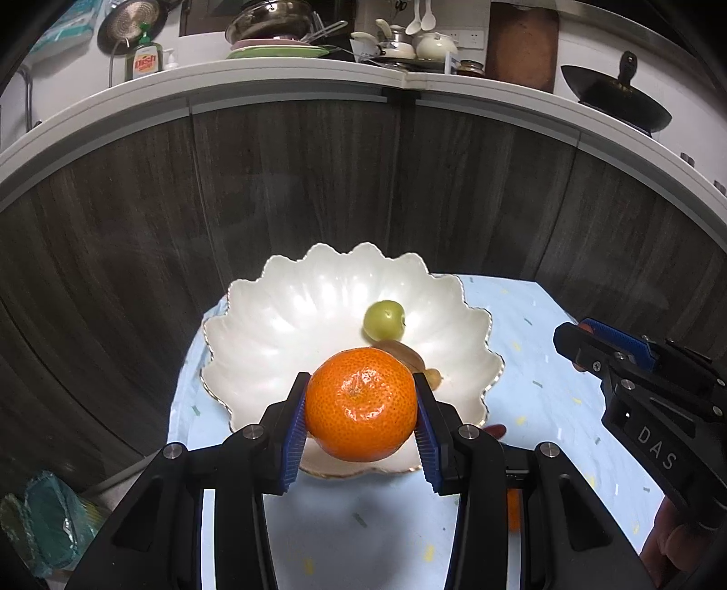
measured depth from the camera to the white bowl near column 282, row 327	0.32 meters.
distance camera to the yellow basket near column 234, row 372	Not in the image.
